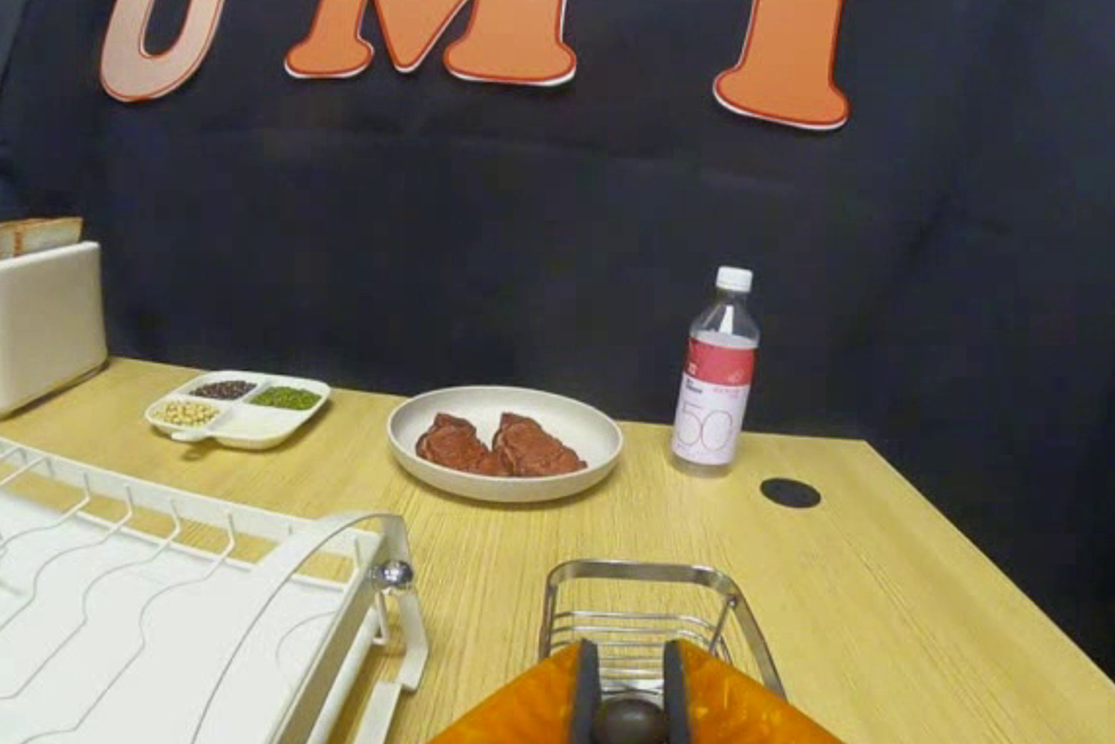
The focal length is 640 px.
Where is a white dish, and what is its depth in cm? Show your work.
Location: (473, 403)
Opposite edges: (389, 434), (620, 455)
Size in the image = sqrt((620 - 389)**2 + (455 - 434)**2) = 232 px
True size ~ 19.8 cm
Depth = focal length * true size / size in the image = 640 * 19.8 / 232 = 54.6 cm
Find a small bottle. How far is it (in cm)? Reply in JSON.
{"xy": [725, 334], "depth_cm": 52.1}
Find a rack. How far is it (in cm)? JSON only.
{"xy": [647, 612], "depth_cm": 33.7}
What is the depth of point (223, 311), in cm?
68.5
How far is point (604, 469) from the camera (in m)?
0.482
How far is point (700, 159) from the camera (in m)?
0.635
